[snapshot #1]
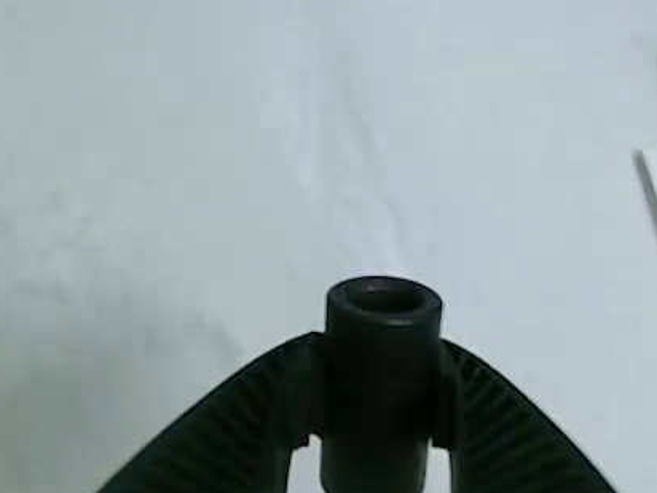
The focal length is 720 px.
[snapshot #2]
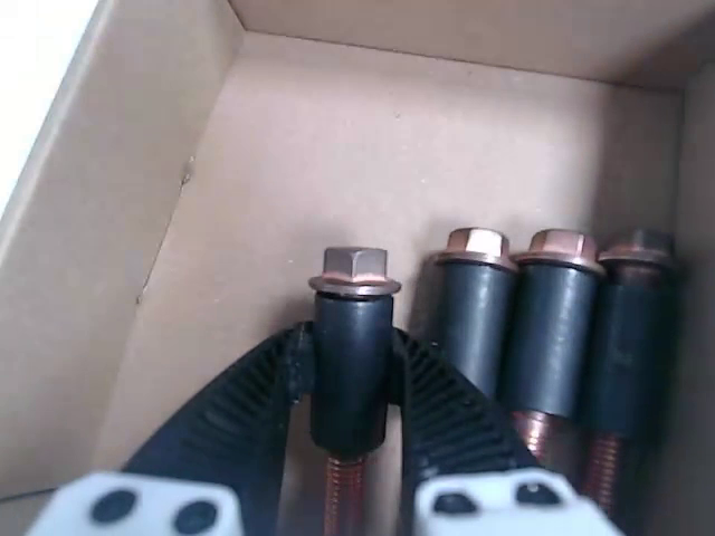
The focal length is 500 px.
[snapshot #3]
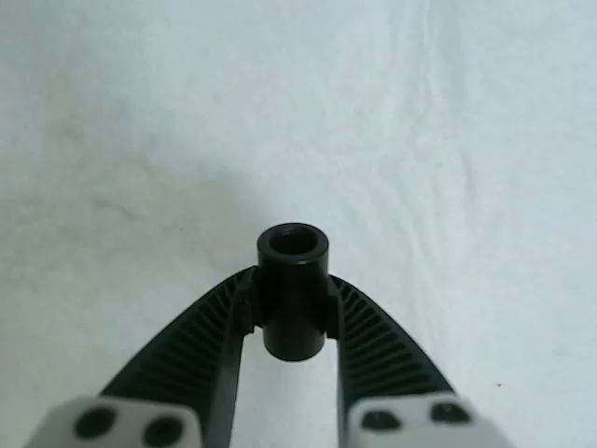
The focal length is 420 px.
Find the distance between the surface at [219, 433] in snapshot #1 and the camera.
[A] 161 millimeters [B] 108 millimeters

[B] 108 millimeters

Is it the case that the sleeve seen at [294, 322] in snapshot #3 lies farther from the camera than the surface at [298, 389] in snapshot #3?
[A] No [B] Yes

[A] No

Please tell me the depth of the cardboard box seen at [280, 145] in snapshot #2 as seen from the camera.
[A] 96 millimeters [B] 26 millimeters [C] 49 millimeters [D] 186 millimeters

[D] 186 millimeters

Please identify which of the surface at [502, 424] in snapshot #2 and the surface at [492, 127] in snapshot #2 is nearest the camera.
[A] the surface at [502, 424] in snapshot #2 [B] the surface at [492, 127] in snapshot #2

[A] the surface at [502, 424] in snapshot #2

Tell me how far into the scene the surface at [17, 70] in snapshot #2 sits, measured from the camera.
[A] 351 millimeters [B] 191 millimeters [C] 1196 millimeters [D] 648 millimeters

[B] 191 millimeters

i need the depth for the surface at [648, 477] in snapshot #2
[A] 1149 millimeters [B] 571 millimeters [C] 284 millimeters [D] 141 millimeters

[D] 141 millimeters

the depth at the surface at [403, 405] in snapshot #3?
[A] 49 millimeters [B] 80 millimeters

[B] 80 millimeters

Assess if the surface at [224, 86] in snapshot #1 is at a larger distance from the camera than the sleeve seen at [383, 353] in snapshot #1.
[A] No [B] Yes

[B] Yes

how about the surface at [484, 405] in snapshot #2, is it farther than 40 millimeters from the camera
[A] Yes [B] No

[A] Yes

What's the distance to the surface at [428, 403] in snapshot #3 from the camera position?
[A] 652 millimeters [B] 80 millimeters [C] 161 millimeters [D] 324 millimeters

[B] 80 millimeters

